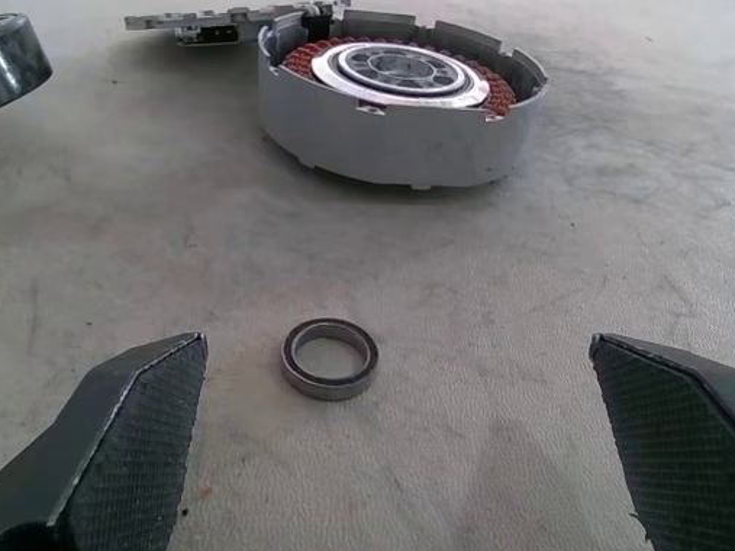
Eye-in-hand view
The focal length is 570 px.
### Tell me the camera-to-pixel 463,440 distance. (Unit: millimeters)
about 112 mm

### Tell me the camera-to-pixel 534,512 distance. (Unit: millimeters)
about 102 mm

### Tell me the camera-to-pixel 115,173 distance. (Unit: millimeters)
about 171 mm

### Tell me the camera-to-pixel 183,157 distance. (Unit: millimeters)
about 183 mm

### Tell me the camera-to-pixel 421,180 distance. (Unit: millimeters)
about 172 mm

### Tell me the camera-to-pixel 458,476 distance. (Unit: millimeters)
about 105 mm

